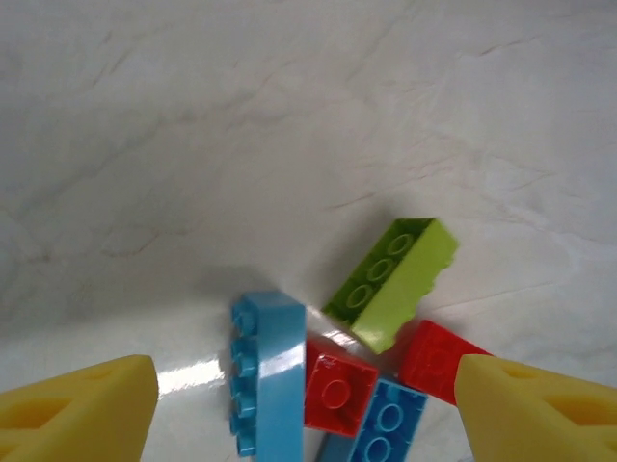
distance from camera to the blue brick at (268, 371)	14 centimeters
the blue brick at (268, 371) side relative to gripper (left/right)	left
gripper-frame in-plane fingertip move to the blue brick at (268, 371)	left by 1 centimeter; down by 4 centimeters
